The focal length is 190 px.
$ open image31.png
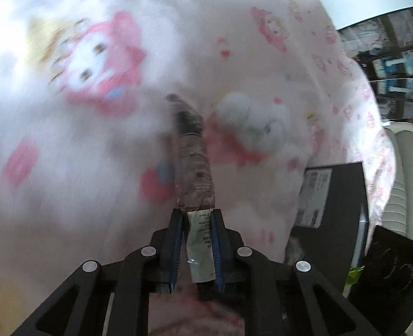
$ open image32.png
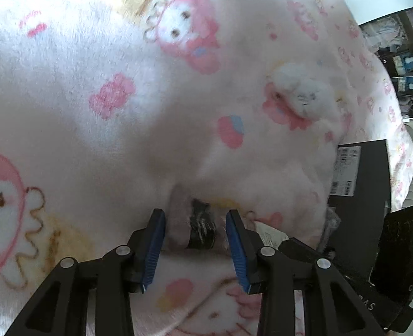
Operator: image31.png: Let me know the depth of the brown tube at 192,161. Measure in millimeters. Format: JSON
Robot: {"estimate_mm": 119}
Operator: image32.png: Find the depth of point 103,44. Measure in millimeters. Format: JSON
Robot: {"estimate_mm": 86}
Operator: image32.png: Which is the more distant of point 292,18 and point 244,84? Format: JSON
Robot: {"estimate": "point 292,18"}
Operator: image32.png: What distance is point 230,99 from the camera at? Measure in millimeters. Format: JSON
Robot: {"estimate_mm": 143}
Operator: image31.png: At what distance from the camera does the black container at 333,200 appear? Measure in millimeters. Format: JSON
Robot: {"estimate_mm": 231}
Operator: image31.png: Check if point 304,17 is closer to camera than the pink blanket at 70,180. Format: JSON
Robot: {"estimate": false}
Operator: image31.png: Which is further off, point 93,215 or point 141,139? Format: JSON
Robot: {"estimate": "point 141,139"}
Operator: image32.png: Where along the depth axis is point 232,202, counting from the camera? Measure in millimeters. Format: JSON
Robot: {"estimate_mm": 141}
